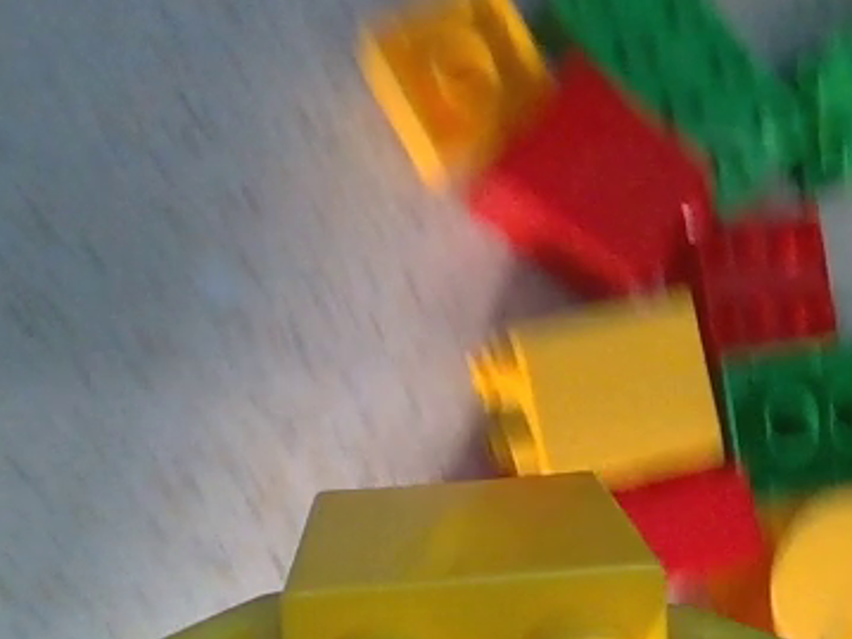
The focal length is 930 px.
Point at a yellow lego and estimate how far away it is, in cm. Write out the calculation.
Location: (594, 388)
Edge pixels: (577, 311), (616, 485)
Apparent span = sqrt((616 - 577)^2 + (485 - 311)^2) = 178 px
True span: about 3.5 cm
Distance = focal length * true span / apparent span = 930 * 3.5 / 178 = 18.3 cm
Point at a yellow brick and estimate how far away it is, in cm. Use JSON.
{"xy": [473, 625], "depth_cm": 7.6}
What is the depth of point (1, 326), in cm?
19.0
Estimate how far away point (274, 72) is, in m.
0.206
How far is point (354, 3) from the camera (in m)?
0.211
